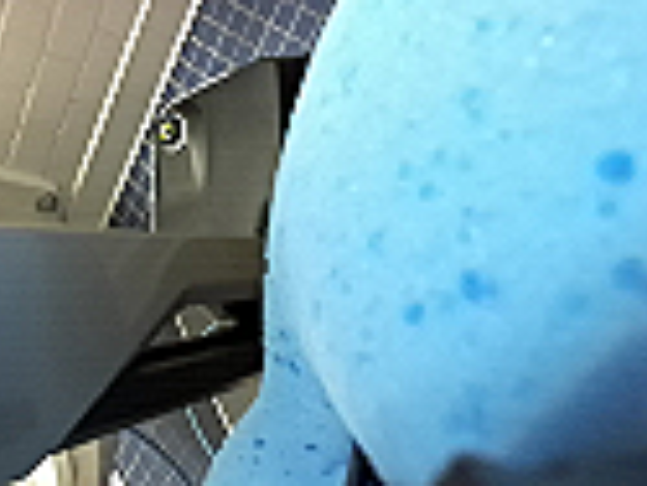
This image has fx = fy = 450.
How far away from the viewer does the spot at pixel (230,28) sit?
Estimated at 95.1 centimeters.
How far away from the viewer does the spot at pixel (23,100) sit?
Estimated at 83.5 centimeters.
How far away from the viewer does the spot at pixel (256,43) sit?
Estimated at 91.6 centimeters.
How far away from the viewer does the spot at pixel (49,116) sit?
Estimated at 87.7 centimeters.
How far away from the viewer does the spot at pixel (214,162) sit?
Estimated at 59.6 centimeters.
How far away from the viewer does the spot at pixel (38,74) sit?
Estimated at 83.0 centimeters.
